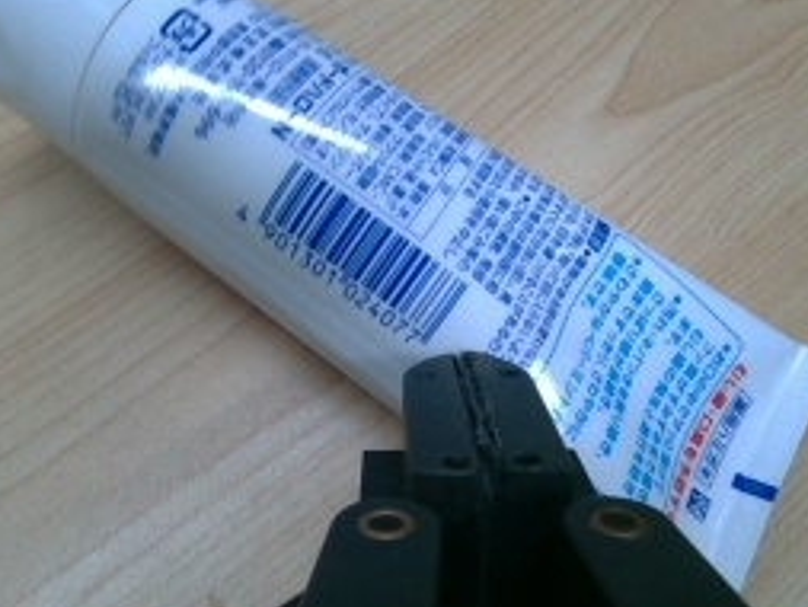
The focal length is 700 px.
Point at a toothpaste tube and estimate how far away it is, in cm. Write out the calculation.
Pixel: (397, 241)
Edges: (315, 346), (452, 127)
Apparent size = √((452 - 315)² + (346 - 127)²) = 258 px
Real size ≈ 4.3 cm
Distance = focal length · real size / apparent size = 700 · 4.3 / 258 = 11.7 cm
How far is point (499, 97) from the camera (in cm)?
15.1
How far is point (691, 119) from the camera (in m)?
0.153
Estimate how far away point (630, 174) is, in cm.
14.7
